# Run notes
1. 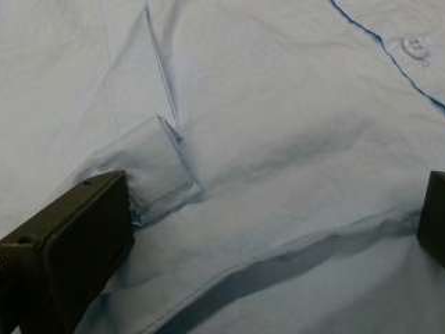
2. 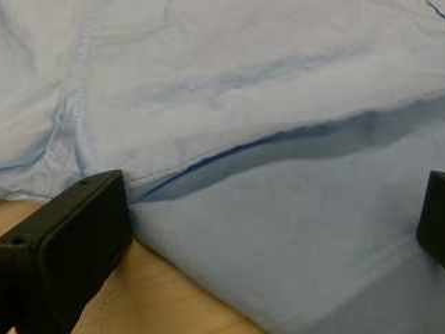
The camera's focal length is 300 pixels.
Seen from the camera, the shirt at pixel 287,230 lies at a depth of 102 mm.
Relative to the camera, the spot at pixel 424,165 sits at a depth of 119 mm.
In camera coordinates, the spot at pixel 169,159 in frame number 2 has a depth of 118 mm.
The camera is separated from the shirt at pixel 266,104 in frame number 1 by 110 mm.
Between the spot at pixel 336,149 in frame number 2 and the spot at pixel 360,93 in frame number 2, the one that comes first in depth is the spot at pixel 336,149 in frame number 2.
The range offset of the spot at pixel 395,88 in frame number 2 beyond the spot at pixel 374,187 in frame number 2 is 36 mm.
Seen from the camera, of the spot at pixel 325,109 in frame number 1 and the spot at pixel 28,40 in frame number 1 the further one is the spot at pixel 28,40 in frame number 1.
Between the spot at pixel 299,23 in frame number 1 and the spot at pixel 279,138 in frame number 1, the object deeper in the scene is the spot at pixel 299,23 in frame number 1.
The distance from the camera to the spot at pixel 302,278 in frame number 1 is 87 mm.
